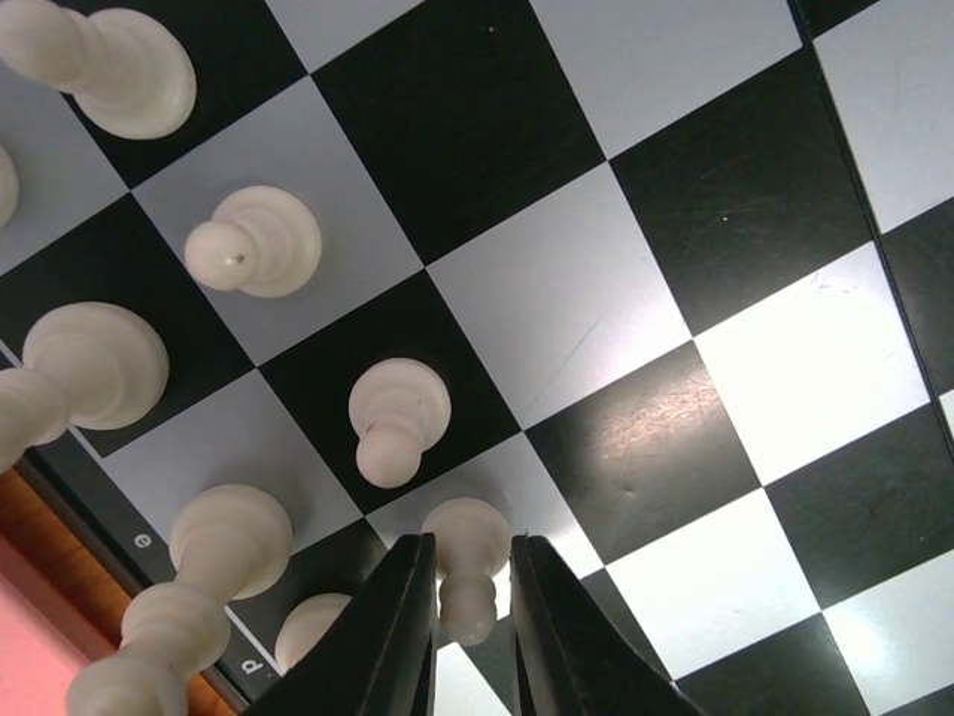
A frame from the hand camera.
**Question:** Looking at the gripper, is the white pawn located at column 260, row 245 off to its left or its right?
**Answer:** From what I can see, left.

